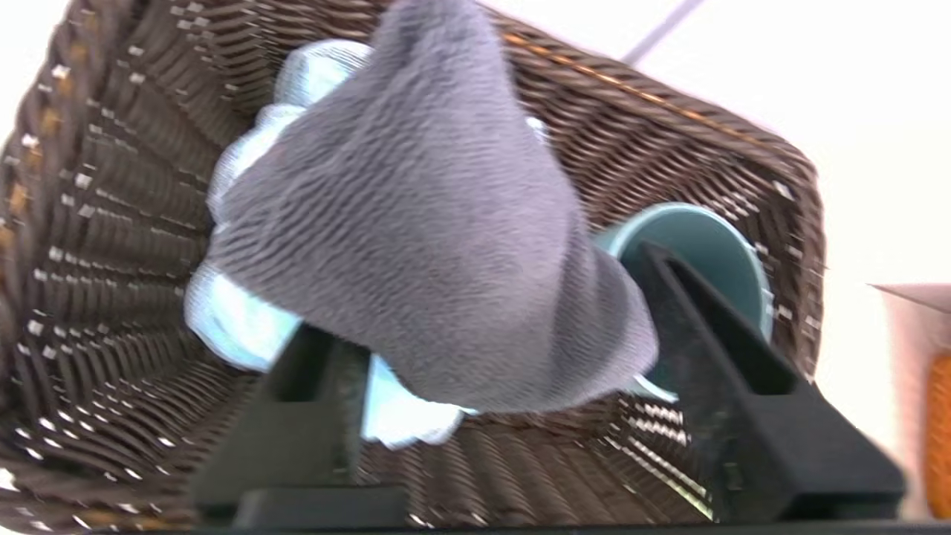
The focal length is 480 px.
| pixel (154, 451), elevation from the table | 75 millimeters |
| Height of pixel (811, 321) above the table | 103 millimeters |
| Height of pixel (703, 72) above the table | 0 millimeters |
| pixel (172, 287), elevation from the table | 33 millimeters |
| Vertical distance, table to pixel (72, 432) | 84 millimeters |
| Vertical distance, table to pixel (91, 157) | 97 millimeters |
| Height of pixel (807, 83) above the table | 0 millimeters |
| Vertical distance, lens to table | 263 millimeters |
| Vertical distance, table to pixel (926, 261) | 43 millimeters |
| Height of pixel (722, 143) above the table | 107 millimeters |
